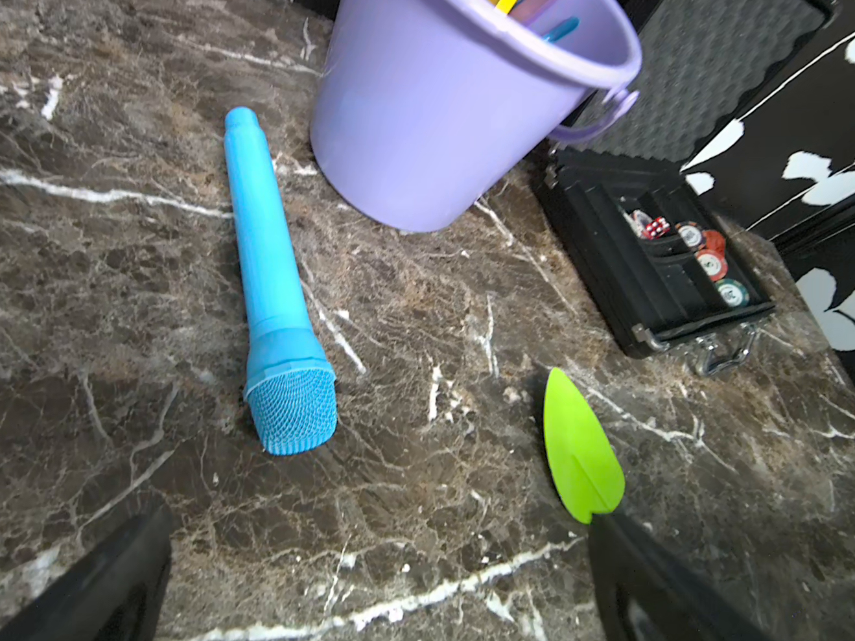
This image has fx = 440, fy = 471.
Is the light-blue torch-like cylinder located up or down from the purple bucket seen at [411, 109], as seen in the picture?
a) down
b) up
-> a
Which way do you shift the gripper sideways to widen the gap between it and the light-blue torch-like cylinder?
a) right
b) left
-> a
The light-blue torch-like cylinder is the target. Which way does the purple bucket seen at [411, 109] have to move in the image to reach it, right or left?
a) right
b) left
-> b
